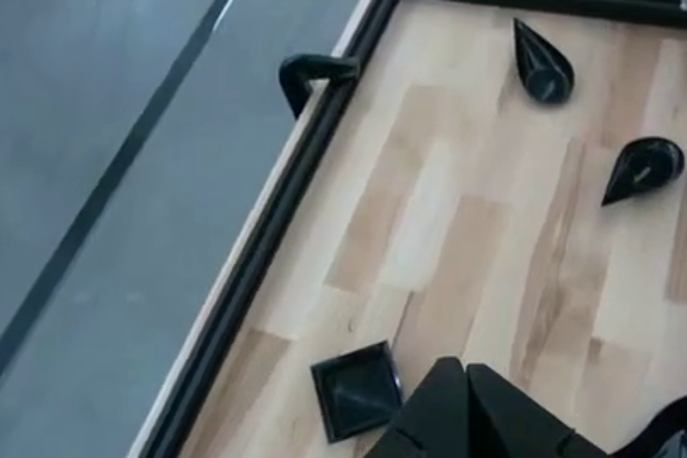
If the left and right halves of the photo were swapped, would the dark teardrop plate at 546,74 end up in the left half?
yes

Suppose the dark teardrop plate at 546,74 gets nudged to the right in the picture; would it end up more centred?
no

